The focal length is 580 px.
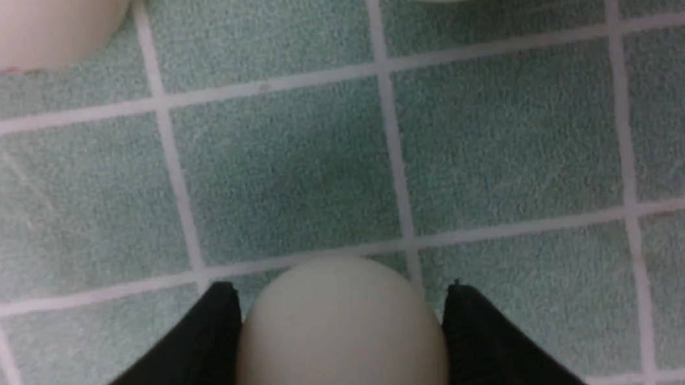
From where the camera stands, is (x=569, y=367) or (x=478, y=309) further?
(x=569, y=367)

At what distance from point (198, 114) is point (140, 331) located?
0.168ft

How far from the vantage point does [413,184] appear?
12.7 centimetres

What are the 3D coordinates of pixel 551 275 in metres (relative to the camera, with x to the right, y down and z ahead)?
(0.046, 0.018, 0.131)

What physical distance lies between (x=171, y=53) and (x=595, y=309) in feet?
0.353

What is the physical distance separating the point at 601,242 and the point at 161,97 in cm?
10.0

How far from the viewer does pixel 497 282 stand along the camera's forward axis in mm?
131

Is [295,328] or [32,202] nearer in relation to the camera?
[295,328]

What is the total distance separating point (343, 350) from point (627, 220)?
0.240 feet

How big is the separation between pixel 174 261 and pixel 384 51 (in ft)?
0.212

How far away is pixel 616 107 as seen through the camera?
0.124 meters

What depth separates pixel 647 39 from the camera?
0.401 feet

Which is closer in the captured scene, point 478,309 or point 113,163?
point 478,309

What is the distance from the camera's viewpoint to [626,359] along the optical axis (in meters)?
0.135

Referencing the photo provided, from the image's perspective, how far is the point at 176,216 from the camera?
5.00 inches

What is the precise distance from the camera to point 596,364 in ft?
0.442

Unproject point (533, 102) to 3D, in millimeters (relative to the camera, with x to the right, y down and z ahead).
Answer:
(40, -19, 124)

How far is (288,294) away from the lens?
103 mm

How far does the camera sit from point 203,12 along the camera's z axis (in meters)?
0.119

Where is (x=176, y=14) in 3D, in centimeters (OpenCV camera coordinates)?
(-3.4, -3.7, 11.9)
